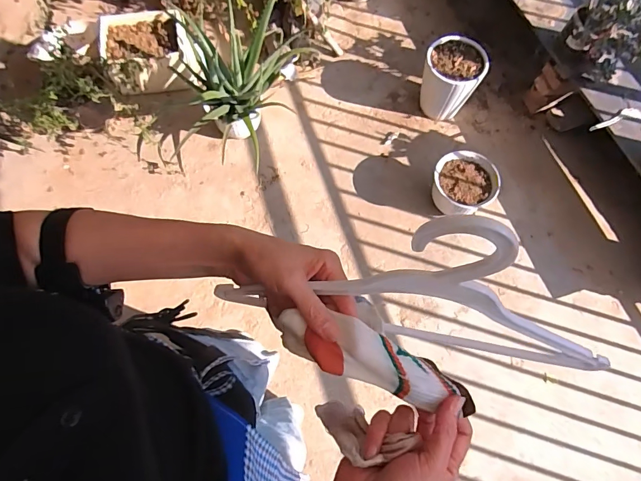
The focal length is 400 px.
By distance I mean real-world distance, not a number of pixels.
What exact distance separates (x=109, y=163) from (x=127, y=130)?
17.9 cm

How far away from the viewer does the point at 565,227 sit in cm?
159.2

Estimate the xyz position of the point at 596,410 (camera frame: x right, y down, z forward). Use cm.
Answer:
(95.1, 58.5, 135.9)

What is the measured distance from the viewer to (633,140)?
56.19 inches

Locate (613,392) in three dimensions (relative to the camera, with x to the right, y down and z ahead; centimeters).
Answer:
(101.4, 52.6, 136.6)

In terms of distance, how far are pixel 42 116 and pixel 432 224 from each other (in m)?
2.040

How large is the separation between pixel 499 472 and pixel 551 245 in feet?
2.800

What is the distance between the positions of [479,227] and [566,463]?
4.717ft

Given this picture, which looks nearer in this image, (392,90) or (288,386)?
(288,386)

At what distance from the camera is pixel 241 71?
5.081 ft

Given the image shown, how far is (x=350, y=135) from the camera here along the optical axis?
5.844ft

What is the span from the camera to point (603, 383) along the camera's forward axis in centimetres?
137.2

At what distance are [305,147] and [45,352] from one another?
5.346ft

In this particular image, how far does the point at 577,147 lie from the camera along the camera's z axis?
1652 millimetres

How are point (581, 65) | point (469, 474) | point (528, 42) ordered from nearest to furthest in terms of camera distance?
point (469, 474), point (581, 65), point (528, 42)

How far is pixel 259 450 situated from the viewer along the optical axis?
45.4 centimetres

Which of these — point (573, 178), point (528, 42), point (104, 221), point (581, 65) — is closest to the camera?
point (104, 221)

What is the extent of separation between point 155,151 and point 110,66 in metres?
0.362

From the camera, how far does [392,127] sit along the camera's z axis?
70.21 inches

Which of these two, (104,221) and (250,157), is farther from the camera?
(250,157)

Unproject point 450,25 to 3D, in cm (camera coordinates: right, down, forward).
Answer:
(64.1, -106.1, 195.5)

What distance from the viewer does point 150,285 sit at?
1446 mm

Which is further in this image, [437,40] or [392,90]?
[392,90]
